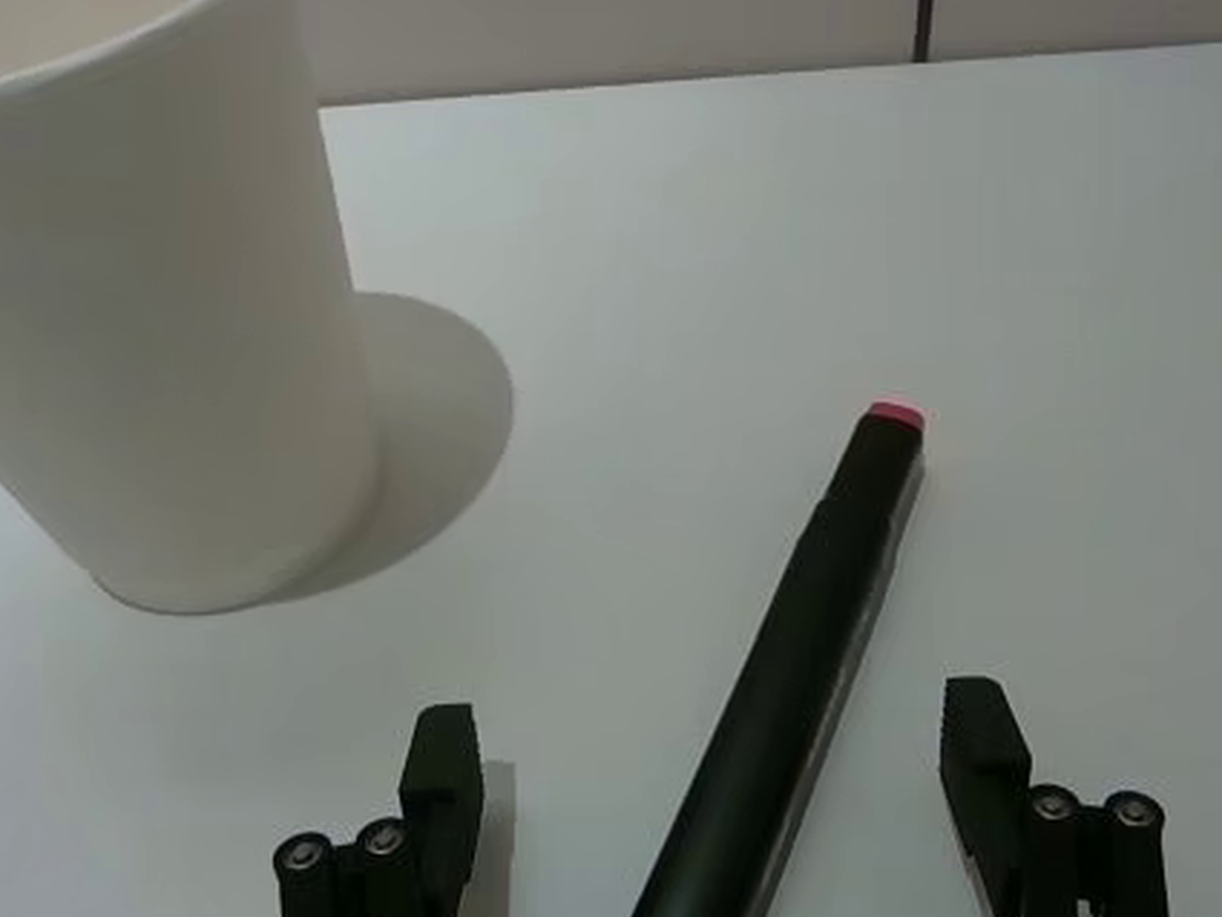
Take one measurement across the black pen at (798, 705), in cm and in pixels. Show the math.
Real span ~ 1.8 cm
Edge pixels: (736, 678), (836, 722)
Span in pixels = sqrt((836 - 736)**2 + (722 - 678)**2) = 109 px
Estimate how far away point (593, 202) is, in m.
0.31
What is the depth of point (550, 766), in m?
0.19
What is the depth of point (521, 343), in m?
0.27
